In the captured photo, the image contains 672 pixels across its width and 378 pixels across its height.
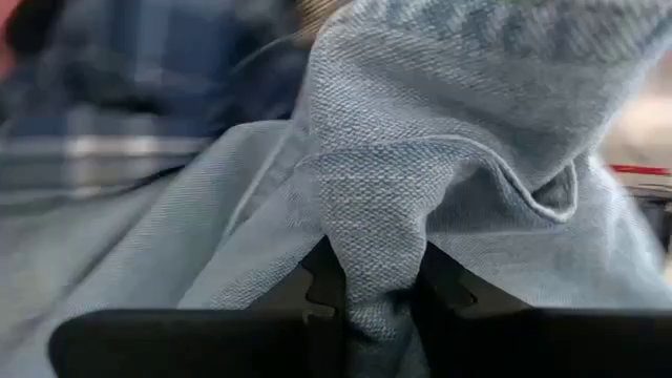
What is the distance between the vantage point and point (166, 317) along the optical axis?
34 mm

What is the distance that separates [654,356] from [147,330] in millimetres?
52

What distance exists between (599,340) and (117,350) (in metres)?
0.049

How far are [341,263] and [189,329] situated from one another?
44mm

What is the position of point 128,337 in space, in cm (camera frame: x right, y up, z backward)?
(-2.1, -1.5, -3.4)

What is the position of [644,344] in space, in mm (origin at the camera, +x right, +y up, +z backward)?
(31, -16, -34)

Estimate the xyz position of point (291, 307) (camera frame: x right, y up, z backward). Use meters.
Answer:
(-0.007, -0.021, -0.060)

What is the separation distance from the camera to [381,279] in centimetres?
7.4

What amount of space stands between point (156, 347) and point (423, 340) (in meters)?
0.061

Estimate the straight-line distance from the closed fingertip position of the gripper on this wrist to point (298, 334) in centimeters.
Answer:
7.5

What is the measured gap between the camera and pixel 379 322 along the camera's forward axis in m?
0.074

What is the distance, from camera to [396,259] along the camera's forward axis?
7.4 centimetres

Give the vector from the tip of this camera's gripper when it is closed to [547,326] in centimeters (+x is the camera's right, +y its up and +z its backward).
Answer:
(1.4, 0.3, 7.1)

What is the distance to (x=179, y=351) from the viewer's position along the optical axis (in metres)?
0.034

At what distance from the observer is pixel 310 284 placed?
6.9 centimetres

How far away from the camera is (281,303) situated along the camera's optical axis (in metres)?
0.061

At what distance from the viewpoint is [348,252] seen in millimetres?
73

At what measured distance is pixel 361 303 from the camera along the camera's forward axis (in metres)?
0.074
